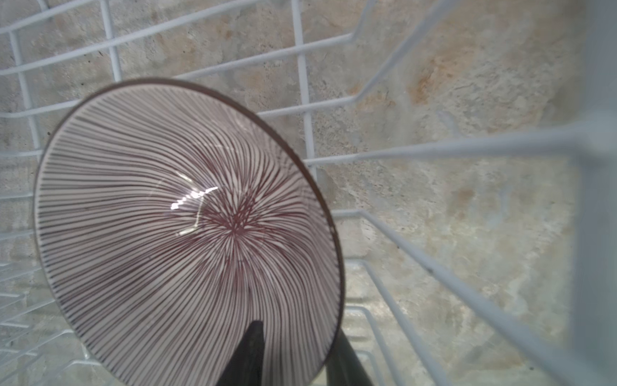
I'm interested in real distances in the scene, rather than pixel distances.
Length of the straight line joining the point at (56, 179) and the point at (415, 279)? About 18 centimetres
farther from camera: the point at (508, 218) or the point at (56, 179)? The point at (508, 218)
The point at (237, 74) is how far from the camera? About 15 centimetres
What depth would a depth sensor at the camera report for the point at (505, 127)? About 13 centimetres
Is the point at (415, 279) less than 7 centimetres away from where the picture was taken? No
How much distance lies between the point at (341, 217) and the point at (237, 74), point to point? About 10 centimetres
